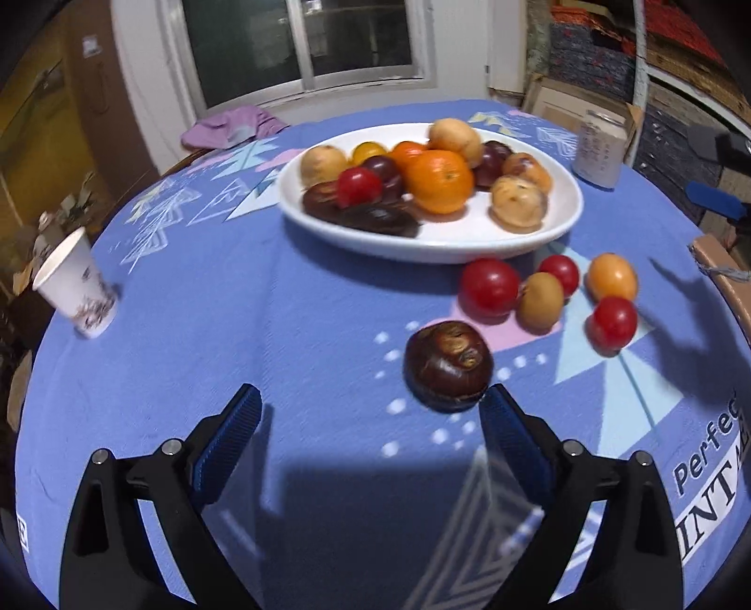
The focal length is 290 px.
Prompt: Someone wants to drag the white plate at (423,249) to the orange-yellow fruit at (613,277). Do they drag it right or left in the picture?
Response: right

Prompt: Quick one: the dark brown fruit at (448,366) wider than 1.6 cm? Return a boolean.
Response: true

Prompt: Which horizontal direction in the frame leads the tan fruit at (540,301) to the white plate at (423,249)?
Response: left

